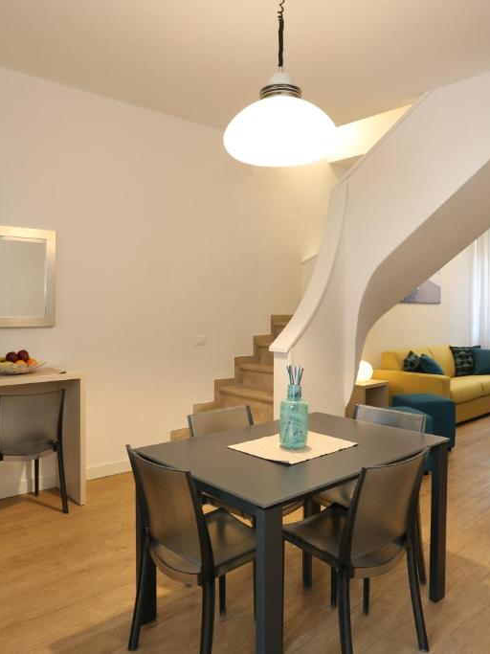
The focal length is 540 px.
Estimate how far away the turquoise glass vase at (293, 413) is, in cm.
220.7
